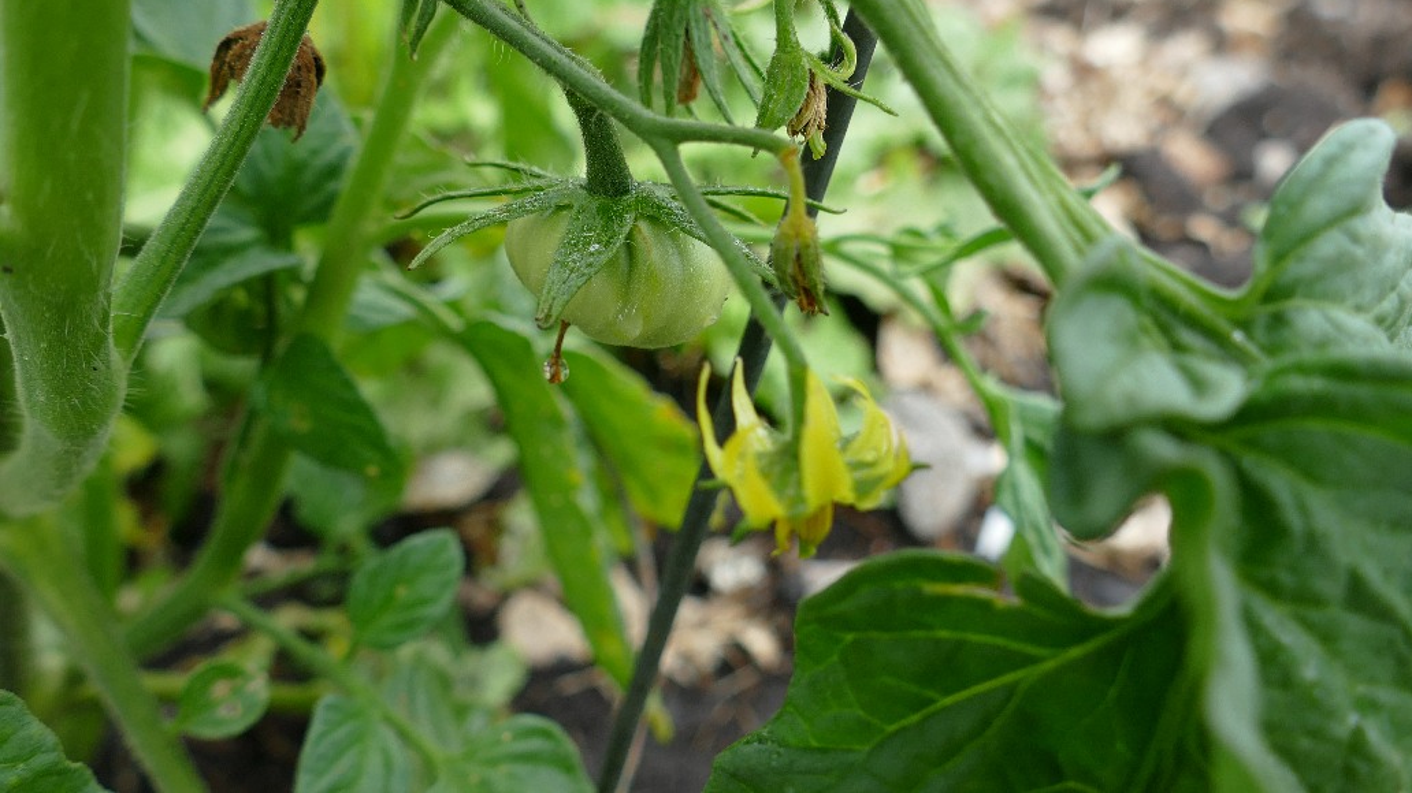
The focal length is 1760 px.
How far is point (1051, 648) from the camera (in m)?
0.173
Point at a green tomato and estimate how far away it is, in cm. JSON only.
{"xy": [630, 282], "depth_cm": 19.7}
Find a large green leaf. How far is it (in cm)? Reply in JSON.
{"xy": [557, 487], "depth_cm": 28.6}
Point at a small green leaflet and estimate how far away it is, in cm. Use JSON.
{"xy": [405, 589], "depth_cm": 27.3}
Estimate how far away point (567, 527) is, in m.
0.289
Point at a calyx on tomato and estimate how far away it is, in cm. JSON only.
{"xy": [610, 261], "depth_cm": 19.7}
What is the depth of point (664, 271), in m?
0.199
